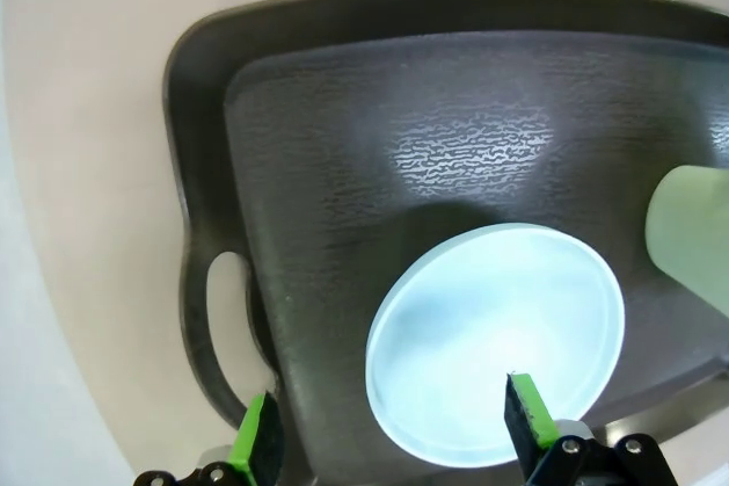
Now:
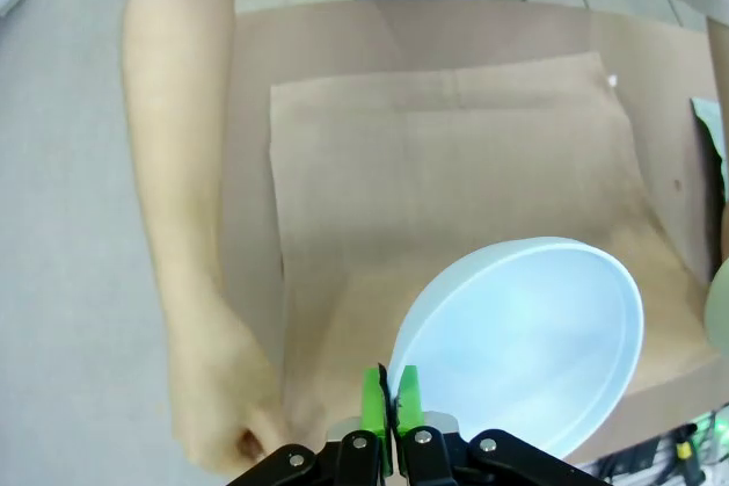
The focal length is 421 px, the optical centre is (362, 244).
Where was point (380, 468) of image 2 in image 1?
on the gripper
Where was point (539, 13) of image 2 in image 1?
out of view
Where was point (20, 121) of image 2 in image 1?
out of view
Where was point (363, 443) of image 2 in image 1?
on the gripper
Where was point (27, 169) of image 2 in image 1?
out of view
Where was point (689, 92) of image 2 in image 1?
out of view
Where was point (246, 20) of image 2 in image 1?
out of view
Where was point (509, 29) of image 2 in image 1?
out of view
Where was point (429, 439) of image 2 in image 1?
on the gripper
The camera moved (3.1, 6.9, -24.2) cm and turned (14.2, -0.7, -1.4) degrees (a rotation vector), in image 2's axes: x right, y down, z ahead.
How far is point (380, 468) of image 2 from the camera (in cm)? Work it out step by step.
Match in image 1: it moves with the camera, so can't triangulate
Estimated depth ≈ 9.6 cm
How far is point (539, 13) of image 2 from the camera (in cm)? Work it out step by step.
Match in image 1: out of view, so can't triangulate
Estimated depth ≈ 45.7 cm
